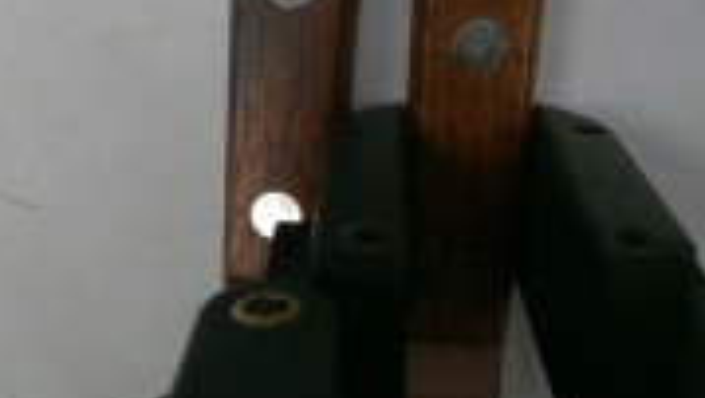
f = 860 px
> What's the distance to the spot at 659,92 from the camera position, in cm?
10.2
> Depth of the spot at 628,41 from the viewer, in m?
0.101
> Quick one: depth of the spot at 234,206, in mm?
90
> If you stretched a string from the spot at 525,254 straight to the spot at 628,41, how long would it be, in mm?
32
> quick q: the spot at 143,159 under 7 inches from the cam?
yes
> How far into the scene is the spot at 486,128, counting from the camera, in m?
0.082
